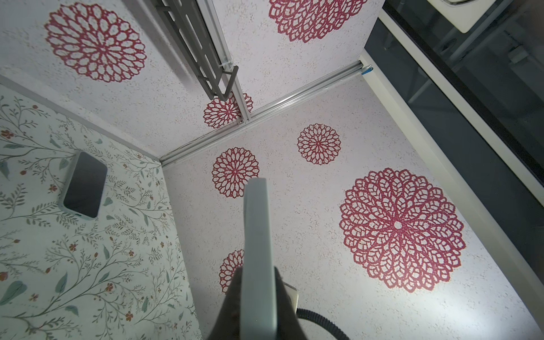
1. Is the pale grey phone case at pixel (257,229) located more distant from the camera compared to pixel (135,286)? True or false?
false
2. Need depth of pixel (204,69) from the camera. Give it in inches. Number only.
16.5
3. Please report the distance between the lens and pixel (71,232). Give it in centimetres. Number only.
37.0
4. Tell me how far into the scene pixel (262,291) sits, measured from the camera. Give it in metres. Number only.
0.064
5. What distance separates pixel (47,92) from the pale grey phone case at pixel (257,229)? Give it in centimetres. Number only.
63.6
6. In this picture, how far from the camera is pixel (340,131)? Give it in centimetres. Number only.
78.7
